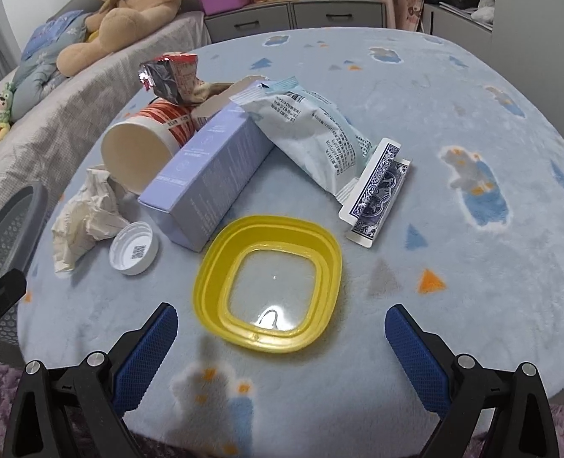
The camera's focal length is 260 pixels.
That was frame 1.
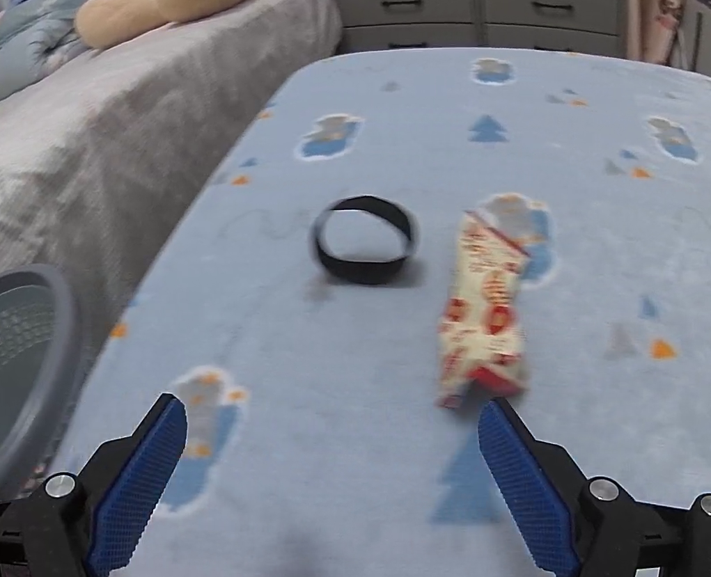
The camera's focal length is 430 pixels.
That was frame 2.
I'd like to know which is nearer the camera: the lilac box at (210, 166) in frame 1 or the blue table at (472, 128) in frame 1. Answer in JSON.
{"result": "lilac box"}
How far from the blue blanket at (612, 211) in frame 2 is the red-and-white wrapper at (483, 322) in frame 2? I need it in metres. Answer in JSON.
{"result_m": 0.16}
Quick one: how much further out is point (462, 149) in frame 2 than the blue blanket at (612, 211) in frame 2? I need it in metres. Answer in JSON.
{"result_m": 0.07}
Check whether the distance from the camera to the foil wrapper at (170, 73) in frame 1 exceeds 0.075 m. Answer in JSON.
{"result": true}
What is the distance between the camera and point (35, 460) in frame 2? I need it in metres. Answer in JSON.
{"result_m": 0.19}
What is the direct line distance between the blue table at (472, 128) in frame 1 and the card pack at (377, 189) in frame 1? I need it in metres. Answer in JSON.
{"result_m": 0.16}
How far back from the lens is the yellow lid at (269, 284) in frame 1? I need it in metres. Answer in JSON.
{"result_m": 0.14}
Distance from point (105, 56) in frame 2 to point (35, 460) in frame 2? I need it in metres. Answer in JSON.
{"result_m": 1.02}
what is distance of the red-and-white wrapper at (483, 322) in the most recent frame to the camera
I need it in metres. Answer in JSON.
{"result_m": 0.19}
